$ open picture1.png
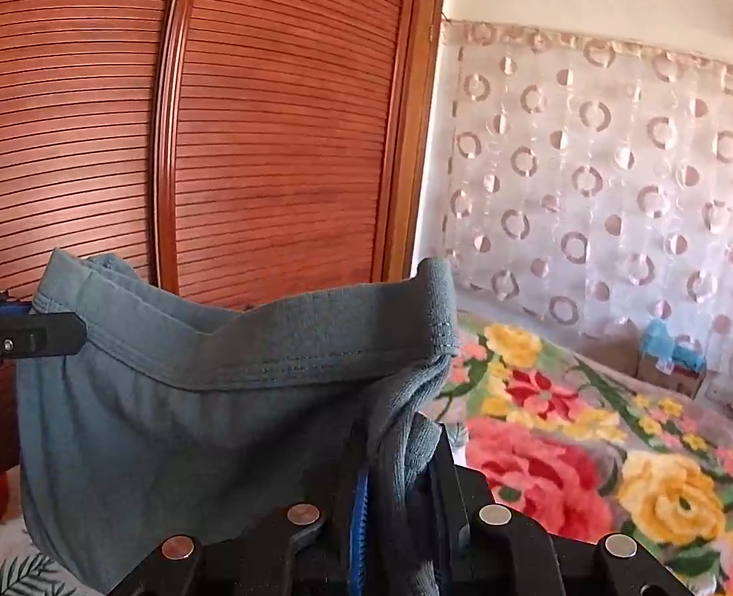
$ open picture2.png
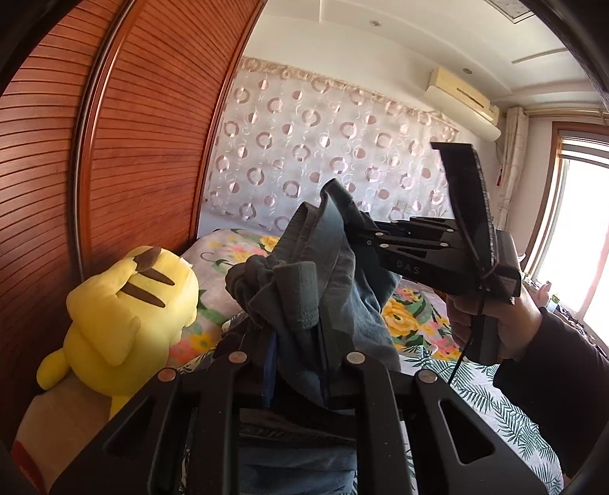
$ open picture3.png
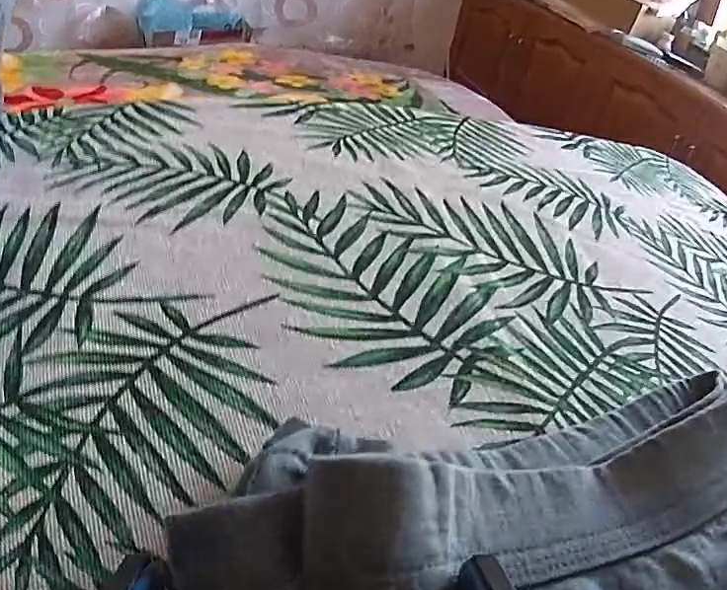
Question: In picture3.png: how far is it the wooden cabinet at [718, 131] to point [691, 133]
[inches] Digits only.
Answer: 3.3

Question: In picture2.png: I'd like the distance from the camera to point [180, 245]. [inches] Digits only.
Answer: 38.9

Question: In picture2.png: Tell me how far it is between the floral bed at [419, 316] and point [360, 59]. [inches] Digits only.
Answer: 79.4

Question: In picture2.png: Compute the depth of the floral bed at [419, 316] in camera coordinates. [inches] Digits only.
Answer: 41.2

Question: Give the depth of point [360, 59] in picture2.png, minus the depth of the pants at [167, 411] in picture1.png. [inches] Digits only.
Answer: 51.0

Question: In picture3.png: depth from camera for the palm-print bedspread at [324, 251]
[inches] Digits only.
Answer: 9.1

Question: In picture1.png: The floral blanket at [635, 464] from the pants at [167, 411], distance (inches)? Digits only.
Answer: 40.2

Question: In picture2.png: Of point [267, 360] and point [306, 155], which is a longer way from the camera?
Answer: point [306, 155]

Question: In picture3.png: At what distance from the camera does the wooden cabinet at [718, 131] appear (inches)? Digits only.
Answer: 51.6

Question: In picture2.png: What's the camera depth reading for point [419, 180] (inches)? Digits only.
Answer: 70.3

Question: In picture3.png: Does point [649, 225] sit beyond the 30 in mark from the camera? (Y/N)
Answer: N

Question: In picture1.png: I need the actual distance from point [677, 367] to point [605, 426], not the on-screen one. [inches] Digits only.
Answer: 32.0

